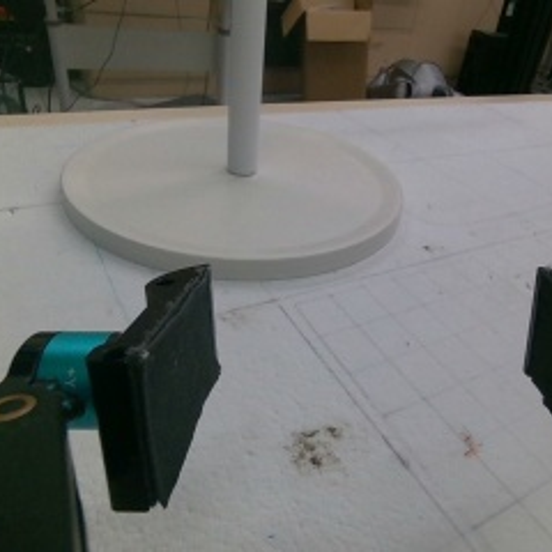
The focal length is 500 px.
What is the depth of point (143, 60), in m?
1.854
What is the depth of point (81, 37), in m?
1.714
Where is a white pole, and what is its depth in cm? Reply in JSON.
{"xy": [240, 47], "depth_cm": 27.8}
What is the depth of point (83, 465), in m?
0.152
